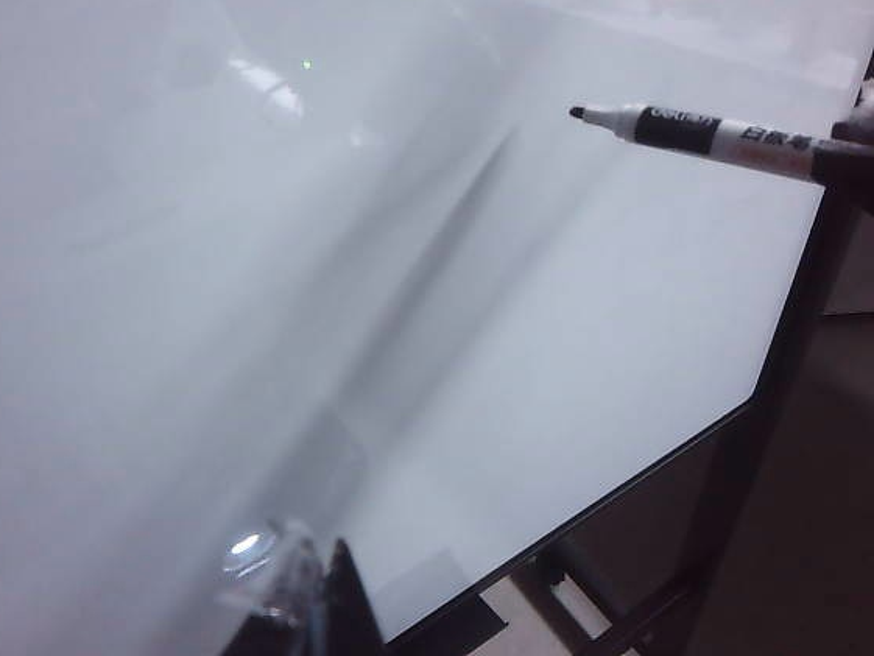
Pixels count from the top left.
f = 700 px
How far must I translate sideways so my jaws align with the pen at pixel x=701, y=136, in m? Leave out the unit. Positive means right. +0.118
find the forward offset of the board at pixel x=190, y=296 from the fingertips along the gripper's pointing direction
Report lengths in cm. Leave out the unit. 16.2
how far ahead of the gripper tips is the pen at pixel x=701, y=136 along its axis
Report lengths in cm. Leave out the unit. 18.2
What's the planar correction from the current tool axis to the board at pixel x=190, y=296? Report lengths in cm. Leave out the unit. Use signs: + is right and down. -6.6, +5.2
